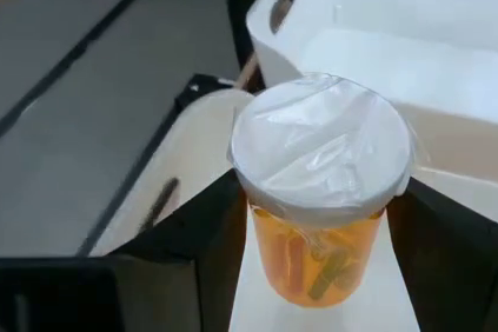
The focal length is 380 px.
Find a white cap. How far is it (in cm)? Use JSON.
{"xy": [323, 145], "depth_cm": 9.2}
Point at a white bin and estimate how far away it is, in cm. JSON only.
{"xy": [458, 21], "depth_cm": 28.6}
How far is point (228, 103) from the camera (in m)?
0.161
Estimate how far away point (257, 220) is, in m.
0.099
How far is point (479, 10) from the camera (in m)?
0.274
